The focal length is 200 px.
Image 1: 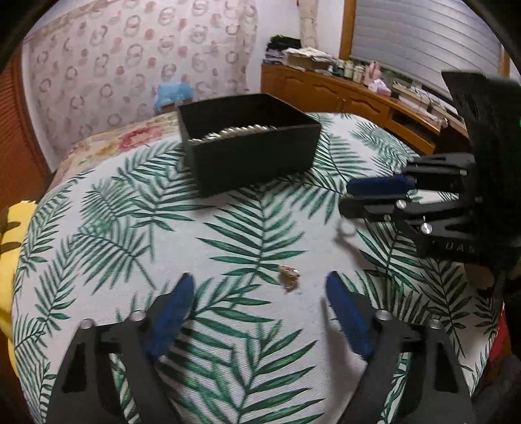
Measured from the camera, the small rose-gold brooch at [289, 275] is 12 cm away.
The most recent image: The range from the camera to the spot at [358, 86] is 108 cm.
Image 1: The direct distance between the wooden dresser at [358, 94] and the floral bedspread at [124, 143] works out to 149 cm.
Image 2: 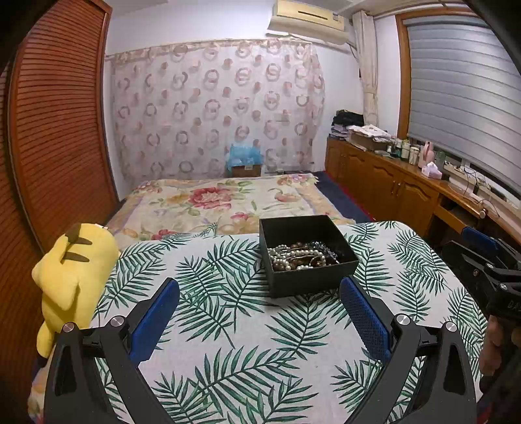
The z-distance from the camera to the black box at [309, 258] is 30 cm.
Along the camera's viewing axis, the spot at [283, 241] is 36 cm out.
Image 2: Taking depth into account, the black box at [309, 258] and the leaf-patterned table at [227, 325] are 16 cm apart.
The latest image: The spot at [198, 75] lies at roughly 152 cm from the camera.
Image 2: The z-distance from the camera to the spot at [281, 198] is 121 cm.
